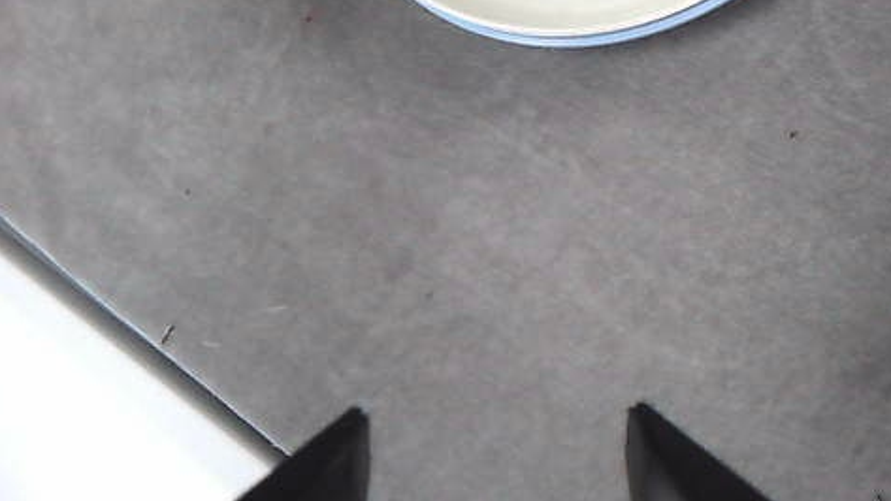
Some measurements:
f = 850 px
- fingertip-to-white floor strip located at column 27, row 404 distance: 315 mm
